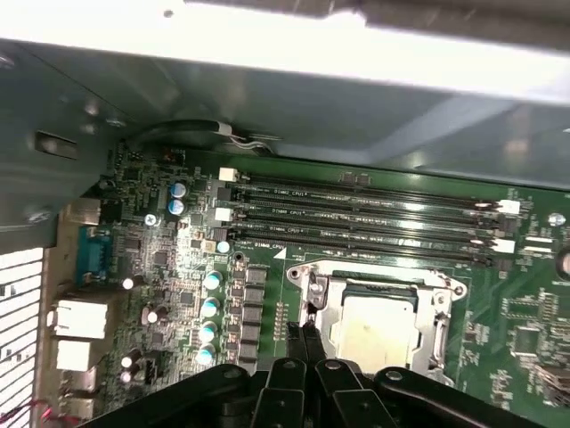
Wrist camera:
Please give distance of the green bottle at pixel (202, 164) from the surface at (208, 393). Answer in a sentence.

This photo doesn't show any green bottle.

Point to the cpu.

(367, 329)

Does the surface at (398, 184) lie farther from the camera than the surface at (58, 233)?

yes

